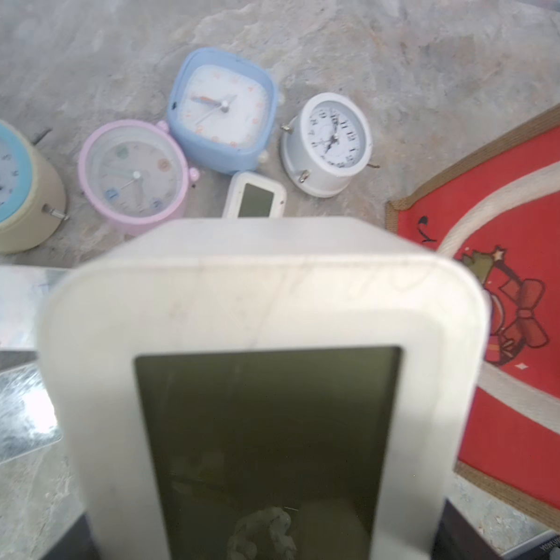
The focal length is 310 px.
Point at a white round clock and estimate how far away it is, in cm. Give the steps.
Pixel: (326, 136)
Edge pixels: (291, 178), (360, 110)
Apparent span = √((360 - 291)² + (178 - 110)²) = 97 px
Actual span ≈ 9.4 cm
Distance from the camera = focal length × actual span / apparent span = 310 × 9.4 / 97 = 30.0 cm
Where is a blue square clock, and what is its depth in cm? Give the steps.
Pixel: (224, 98)
Edge pixels: (205, 166), (241, 58)
Apparent span = √((241 - 205)² + (166 - 58)²) = 114 px
Actual span ≈ 9.9 cm
Distance from the camera = focal length × actual span / apparent span = 310 × 9.9 / 114 = 26.9 cm
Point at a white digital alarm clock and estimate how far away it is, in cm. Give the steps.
Pixel: (224, 306)
Edge pixels: (46, 388), (474, 388)
Apparent span = 474 - 46 = 428 px
Actual span ≈ 6.9 cm
Distance from the camera = focal length × actual span / apparent span = 310 × 6.9 / 428 = 5.0 cm
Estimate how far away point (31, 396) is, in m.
0.241
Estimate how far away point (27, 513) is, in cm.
23.7
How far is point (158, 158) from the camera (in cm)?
27.2
